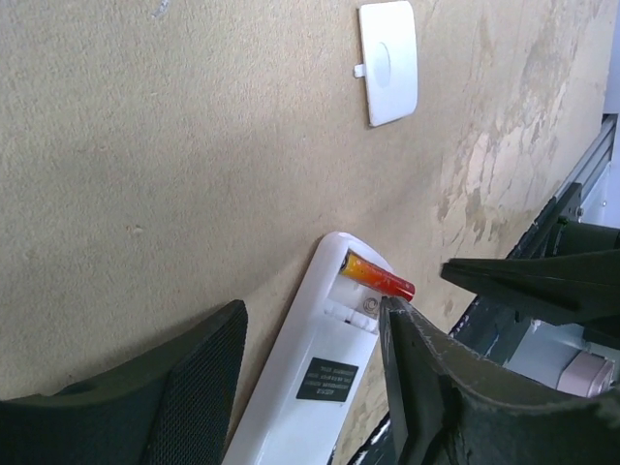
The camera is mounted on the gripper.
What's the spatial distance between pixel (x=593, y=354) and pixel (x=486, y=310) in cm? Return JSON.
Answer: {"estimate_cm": 58.5}
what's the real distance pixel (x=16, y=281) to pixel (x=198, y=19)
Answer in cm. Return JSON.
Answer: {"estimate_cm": 8.4}
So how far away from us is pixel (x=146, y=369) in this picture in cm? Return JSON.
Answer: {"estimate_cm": 8.6}
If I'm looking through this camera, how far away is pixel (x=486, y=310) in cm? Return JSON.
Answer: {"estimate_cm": 34.5}
